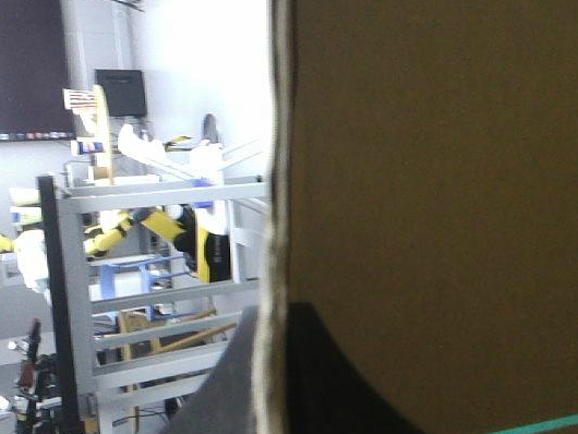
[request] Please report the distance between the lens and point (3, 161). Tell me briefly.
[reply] 5.04 m, roughly.
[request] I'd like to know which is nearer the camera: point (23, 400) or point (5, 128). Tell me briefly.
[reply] Point (23, 400), I think.
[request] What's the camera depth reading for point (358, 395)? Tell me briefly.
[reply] About 0.08 m from the camera.
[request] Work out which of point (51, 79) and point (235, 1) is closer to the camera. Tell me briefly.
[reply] That would be point (235, 1).
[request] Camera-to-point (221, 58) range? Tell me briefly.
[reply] Around 3.06 m.
